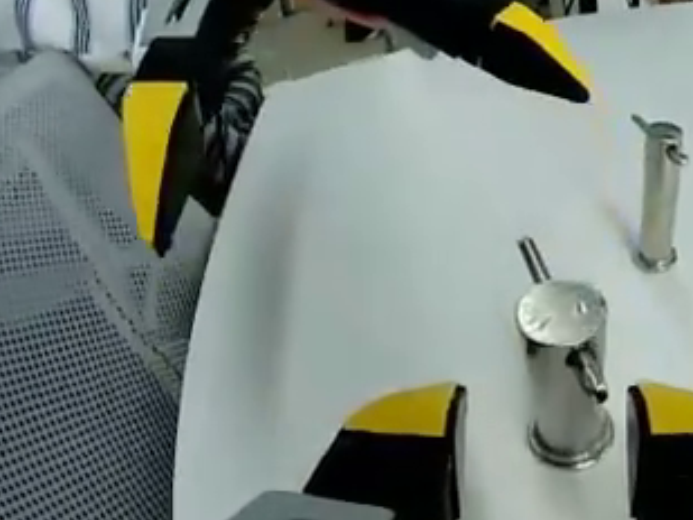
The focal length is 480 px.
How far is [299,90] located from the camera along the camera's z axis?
468 millimetres

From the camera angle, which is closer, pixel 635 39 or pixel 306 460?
pixel 306 460

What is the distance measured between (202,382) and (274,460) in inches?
2.23

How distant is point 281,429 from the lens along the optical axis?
17.1cm

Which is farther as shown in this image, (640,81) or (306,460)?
(640,81)

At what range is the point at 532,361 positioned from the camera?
0.323 ft

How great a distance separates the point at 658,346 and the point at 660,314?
0.01 meters

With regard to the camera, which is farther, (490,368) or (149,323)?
(149,323)

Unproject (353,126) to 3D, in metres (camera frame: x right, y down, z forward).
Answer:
(0.003, -0.100, 0.356)

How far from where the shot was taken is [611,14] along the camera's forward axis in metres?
0.43

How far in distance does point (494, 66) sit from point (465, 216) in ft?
0.27

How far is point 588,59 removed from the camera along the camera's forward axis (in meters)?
0.34

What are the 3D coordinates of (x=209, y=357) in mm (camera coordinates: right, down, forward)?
(-65, 45, 212)

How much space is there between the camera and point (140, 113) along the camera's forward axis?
0.384ft

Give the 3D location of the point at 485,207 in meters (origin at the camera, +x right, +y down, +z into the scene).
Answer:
(0.070, -0.026, 0.231)

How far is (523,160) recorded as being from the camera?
25.2cm

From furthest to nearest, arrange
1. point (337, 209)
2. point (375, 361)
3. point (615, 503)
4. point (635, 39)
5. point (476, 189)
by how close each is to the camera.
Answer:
point (635, 39) > point (337, 209) > point (476, 189) > point (375, 361) > point (615, 503)

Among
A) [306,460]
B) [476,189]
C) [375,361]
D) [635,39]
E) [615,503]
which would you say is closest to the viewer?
[615,503]

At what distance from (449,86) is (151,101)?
30.1 cm

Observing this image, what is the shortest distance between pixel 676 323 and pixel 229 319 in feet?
0.64

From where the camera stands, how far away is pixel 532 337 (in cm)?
9.0

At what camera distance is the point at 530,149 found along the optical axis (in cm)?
25.8

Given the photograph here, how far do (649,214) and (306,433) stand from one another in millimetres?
151
